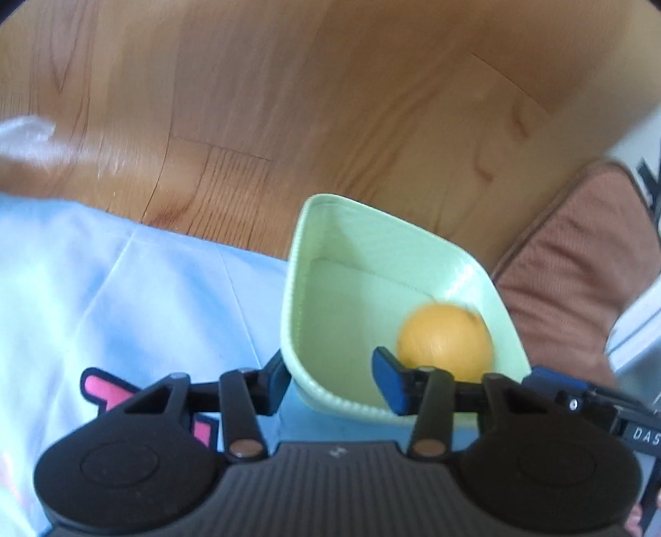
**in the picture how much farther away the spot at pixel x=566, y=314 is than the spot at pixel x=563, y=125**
13.2 centimetres

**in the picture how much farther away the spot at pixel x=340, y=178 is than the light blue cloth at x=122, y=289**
10.0 centimetres

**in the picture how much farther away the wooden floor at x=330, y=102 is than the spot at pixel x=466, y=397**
10.4 centimetres

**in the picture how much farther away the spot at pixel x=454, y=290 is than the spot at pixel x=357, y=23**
7.8 centimetres

